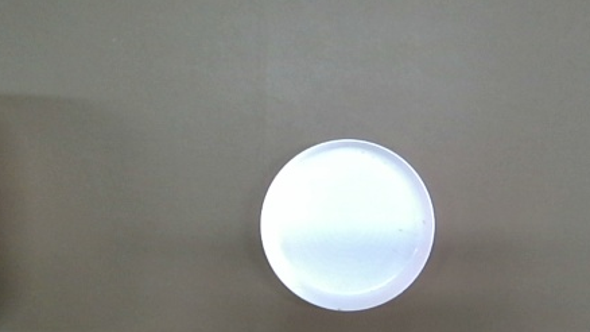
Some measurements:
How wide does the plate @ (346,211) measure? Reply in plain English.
Around 18.4 cm, I'd say.
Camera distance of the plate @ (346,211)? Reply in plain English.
57.2 cm or so.
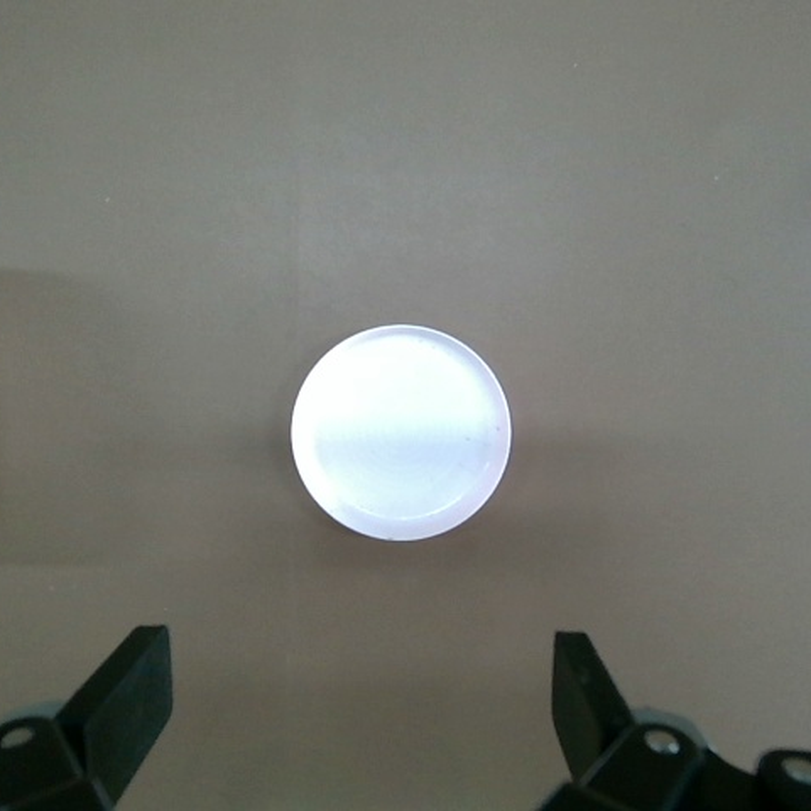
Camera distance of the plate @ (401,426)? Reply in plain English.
56.9 cm or so.
